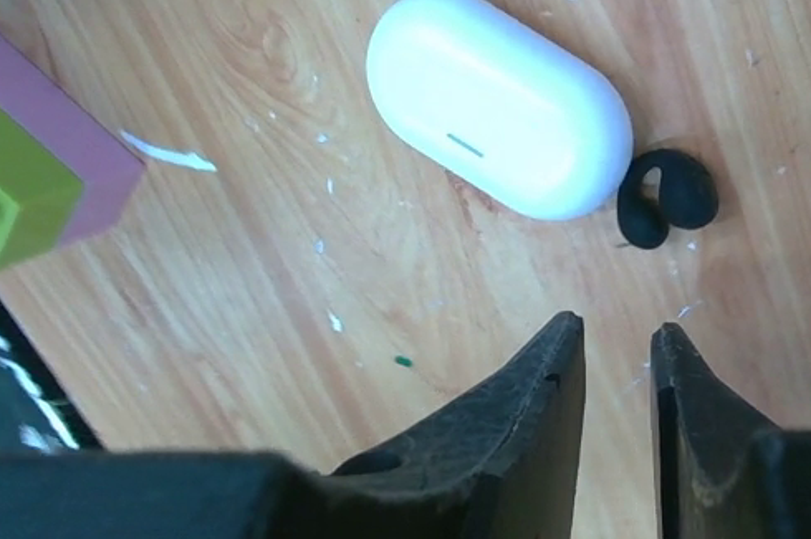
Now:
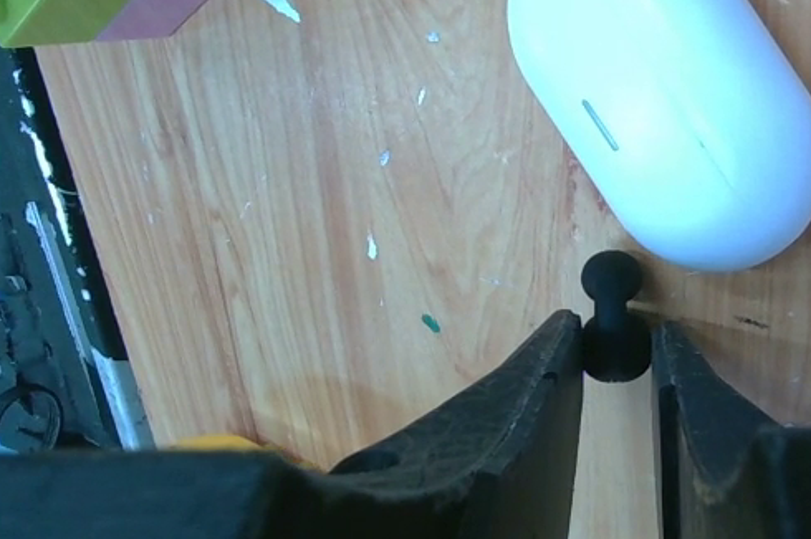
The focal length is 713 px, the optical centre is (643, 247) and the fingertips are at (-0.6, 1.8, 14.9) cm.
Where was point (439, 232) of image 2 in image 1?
[382, 284]
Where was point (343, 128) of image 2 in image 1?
[278, 236]
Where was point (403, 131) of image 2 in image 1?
[325, 218]
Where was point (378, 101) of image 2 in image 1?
[298, 204]
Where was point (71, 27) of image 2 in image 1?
[39, 238]
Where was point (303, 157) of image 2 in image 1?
[255, 274]
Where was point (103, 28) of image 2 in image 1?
[62, 234]
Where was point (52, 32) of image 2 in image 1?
[25, 247]
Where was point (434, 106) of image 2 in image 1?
[342, 189]
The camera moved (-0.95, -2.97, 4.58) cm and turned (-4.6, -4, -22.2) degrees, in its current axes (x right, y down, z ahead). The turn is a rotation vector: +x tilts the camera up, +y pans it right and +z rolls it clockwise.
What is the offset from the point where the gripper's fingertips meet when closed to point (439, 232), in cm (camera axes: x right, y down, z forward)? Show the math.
Same point in image 1: (382, 284)
Lens distortion: small
With the camera's turn undone = (382, 284) rotated by (4.6, 4, 22.2) degrees = (451, 138)
Parallax in y = 138 - 232 = -94 px
Pixels from centre = 138 - 247 = -109 px
Depth = (focal length × move down - pixels from centre × move ahead) / parallax = (713 × (-2.97) - (-109) × 4.58) / (-94) = (-2117.61 - (-499.22)) / (-94) = -1618.39 / (-94) = 17.2 cm
Right of the camera = (x - centre x) × depth / focal length = (439 - 643) × 17.2 / 713 = -4.9 cm
Down from the camera = (y - centre y) × depth / focal length = (232 - 247) × 17.2 / 713 = -0.4 cm
From the fingertips = (right, down, depth) - fingertips = (-4.9, -0.4, 17.2) - (-0.6, 1.8, 14.9) = (-4.3, -2.2, 2.3) cm
Between the fingers? no
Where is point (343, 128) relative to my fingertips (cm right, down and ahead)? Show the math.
Same point in image 1: (278, 236)
Lens distortion: small
With the camera's turn undone = (278, 236) rotated by (4.6, 4, 22.2) degrees = (375, 56)
Parallax in y = 56 - 128 = -72 px
Pixels from centre = 56 - 247 = -191 px
Depth = (focal length × move down - pixels from centre × move ahead) / parallax = (713 × (-2.97) - (-191) × 4.58) / (-72) = (-2117.61 - (-874.78)) / (-72) = -1242.83 / (-72) = 17.3 cm
Right of the camera = (x - centre x) × depth / focal length = (343 - 643) × 17.3 / 713 = -7.3 cm
Down from the camera = (y - centre y) × depth / focal length = (128 - 247) × 17.3 / 713 = -2.9 cm
From the fingertips = (right, down, depth) - fingertips = (-7.3, -2.9, 17.3) - (-0.6, 1.8, 14.9) = (-6.7, -4.7, 2.4) cm
Between the fingers? no
